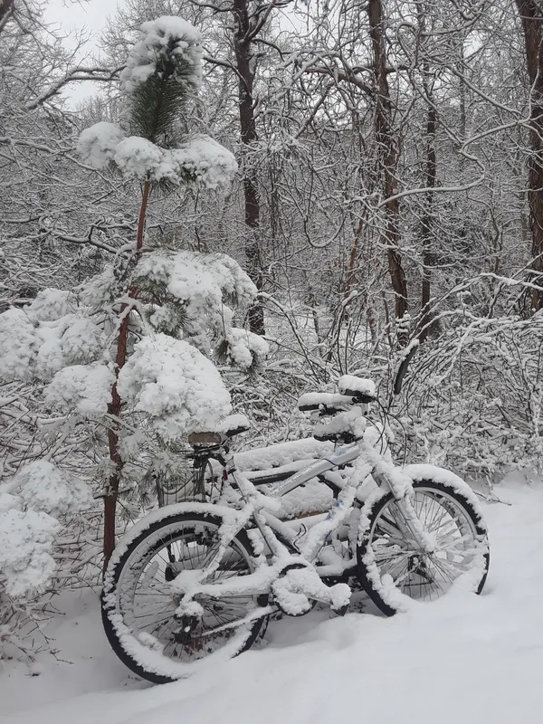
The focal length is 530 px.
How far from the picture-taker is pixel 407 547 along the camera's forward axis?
275cm

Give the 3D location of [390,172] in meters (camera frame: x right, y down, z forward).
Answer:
(1.35, -2.14, 6.02)

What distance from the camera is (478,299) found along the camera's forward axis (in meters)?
6.84

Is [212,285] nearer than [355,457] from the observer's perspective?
Yes

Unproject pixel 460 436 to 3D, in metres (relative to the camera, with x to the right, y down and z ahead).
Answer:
(1.55, 0.61, 4.38)

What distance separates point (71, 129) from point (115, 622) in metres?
6.58

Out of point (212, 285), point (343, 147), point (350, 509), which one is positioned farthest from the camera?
point (343, 147)

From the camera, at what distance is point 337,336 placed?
4648 millimetres

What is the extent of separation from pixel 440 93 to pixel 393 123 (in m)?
3.16

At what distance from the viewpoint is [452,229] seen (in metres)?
10.2

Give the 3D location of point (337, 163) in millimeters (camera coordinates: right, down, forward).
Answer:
(732, -2218, 5941)

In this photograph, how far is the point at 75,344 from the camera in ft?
7.47

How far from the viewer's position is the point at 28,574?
5.95 ft

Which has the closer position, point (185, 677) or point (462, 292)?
point (185, 677)

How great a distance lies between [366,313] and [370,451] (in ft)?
10.2

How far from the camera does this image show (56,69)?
280 inches

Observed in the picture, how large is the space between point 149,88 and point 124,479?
173cm

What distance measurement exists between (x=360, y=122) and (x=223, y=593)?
198 inches

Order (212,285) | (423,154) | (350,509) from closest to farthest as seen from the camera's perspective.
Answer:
(212,285) → (350,509) → (423,154)

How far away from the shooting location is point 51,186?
626 cm

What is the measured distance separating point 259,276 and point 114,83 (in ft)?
11.9

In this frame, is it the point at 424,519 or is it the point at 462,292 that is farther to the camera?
the point at 462,292

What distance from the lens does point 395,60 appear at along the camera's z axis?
21.6ft
